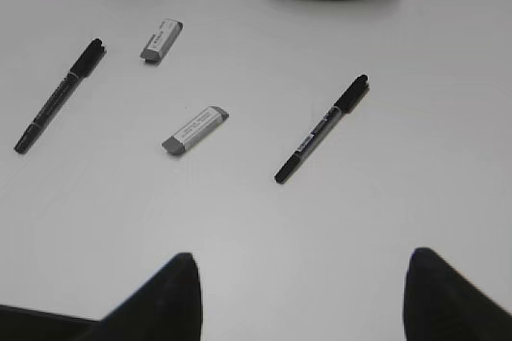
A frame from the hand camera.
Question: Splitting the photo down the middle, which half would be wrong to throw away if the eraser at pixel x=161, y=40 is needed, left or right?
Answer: left

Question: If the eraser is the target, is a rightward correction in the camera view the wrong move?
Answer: yes

